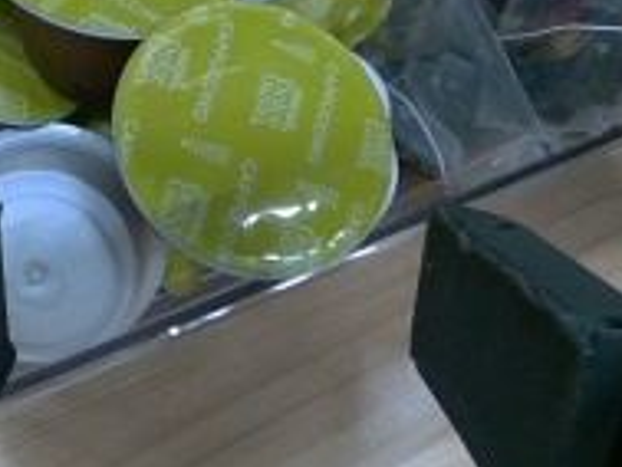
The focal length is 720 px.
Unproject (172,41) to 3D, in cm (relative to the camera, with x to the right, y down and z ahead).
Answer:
(-2.5, -3.5, 12.8)

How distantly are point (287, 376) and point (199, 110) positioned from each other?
0.100 m

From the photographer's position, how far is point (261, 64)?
13.3 centimetres

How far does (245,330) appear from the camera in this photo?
0.209 meters

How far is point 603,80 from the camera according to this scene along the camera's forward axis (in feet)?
0.641

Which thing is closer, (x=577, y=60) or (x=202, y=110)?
(x=202, y=110)

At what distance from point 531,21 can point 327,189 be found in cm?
9.3

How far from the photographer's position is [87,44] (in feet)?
0.432

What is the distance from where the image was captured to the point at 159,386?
193 millimetres

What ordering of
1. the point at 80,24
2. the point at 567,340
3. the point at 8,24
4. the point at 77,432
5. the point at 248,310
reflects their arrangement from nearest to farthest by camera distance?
1. the point at 567,340
2. the point at 80,24
3. the point at 8,24
4. the point at 77,432
5. the point at 248,310

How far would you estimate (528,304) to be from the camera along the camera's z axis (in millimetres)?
88

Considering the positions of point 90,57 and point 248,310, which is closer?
point 90,57

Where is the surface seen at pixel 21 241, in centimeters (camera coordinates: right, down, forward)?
(-5.2, 0.1, 12.2)

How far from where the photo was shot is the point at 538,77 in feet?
0.630

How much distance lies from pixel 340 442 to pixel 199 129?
105 mm

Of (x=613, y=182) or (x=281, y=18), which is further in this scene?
(x=613, y=182)

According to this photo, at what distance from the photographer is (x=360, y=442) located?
19.5 centimetres

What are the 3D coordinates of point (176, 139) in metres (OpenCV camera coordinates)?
(-0.024, -0.016, 0.123)

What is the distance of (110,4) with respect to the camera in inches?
5.07

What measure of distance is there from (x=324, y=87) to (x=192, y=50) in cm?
2.6

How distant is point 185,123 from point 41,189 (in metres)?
0.030

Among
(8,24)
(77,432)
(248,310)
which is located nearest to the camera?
(8,24)

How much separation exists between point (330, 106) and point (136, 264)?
0.047 metres
